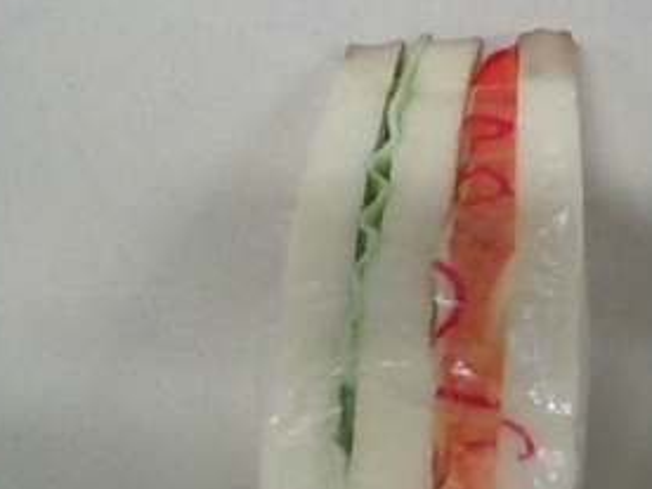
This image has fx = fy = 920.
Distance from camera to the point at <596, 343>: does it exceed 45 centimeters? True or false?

false

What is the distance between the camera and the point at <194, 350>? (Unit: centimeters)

21.3 centimeters

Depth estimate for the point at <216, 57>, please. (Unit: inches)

7.8 inches

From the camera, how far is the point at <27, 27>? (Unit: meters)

0.203 meters

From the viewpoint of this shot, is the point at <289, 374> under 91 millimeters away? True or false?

false

